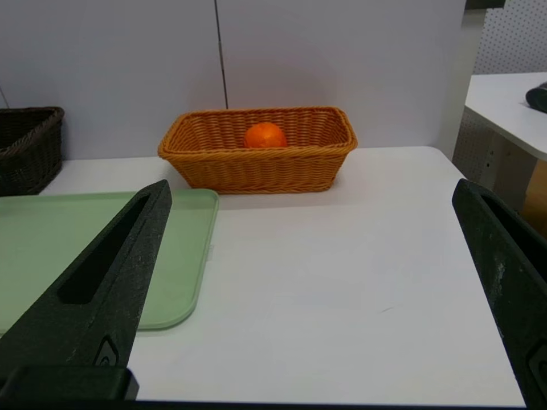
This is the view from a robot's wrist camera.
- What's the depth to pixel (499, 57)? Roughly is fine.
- 125 cm
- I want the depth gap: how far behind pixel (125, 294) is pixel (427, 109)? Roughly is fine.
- 59 cm
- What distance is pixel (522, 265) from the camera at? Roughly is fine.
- 8 cm
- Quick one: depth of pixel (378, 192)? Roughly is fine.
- 58 cm
